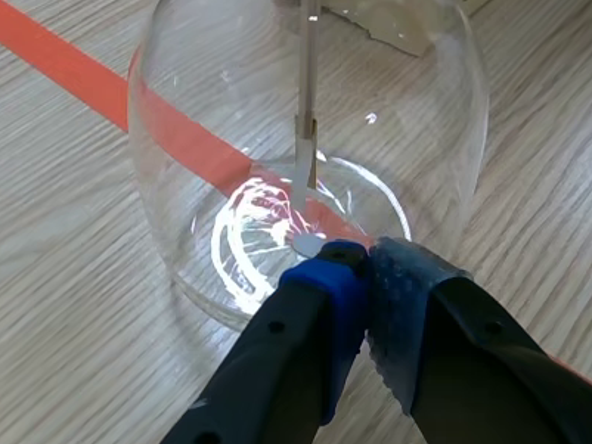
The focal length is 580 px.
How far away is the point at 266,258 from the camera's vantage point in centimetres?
17.9

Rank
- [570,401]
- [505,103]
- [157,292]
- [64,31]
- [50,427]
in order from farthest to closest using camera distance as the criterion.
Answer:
[64,31], [505,103], [157,292], [50,427], [570,401]

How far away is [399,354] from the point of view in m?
0.11

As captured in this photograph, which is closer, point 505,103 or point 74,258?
point 74,258

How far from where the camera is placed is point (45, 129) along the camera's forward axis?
0.753 feet

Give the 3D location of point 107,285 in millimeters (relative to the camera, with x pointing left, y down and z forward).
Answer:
(60, 20, 187)

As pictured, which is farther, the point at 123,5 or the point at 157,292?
the point at 123,5

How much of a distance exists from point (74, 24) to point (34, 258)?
0.423 feet

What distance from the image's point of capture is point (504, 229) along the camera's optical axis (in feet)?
0.65

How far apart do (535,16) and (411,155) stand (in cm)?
11.5

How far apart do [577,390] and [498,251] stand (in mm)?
126

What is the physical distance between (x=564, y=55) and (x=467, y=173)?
0.09 metres

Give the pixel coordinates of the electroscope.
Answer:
[310,142]

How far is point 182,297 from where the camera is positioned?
0.604ft

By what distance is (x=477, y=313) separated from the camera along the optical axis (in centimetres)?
9.1

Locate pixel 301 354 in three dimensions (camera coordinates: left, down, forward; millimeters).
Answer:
(-1, 20, 86)

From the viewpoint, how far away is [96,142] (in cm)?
22.5

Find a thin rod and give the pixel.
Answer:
[309, 50]

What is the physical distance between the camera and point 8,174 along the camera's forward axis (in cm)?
21.5
